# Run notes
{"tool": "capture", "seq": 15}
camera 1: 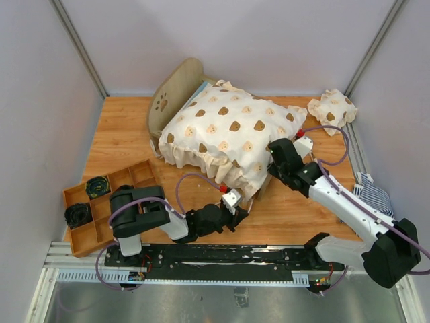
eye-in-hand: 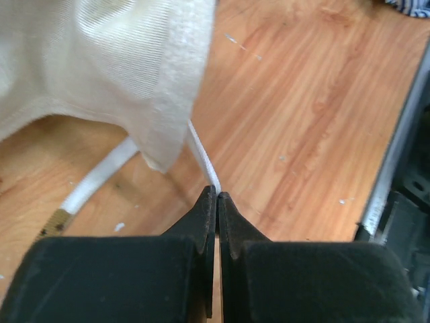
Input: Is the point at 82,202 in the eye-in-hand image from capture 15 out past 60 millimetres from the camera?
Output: Yes.
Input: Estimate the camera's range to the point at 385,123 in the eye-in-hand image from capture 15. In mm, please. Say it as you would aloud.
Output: Two hundred fifty-five millimetres.
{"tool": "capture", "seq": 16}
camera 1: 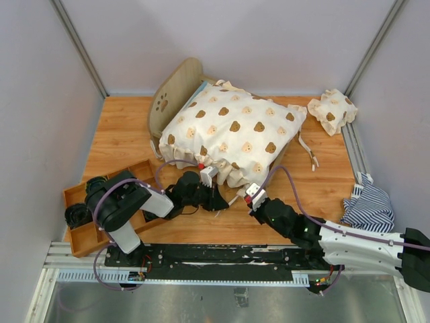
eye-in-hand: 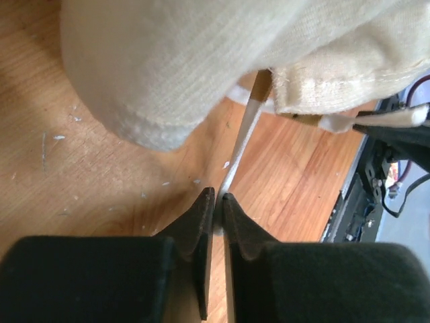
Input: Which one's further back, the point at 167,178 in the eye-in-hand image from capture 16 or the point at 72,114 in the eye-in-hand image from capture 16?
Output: The point at 167,178 in the eye-in-hand image from capture 16.
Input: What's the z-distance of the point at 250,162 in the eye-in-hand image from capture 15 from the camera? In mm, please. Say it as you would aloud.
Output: One hundred ninety-eight millimetres.
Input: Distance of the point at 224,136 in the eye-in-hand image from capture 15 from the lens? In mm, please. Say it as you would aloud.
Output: Two hundred one millimetres.
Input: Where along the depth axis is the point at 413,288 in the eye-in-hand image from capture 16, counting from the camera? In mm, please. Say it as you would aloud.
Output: Thirty-one millimetres.
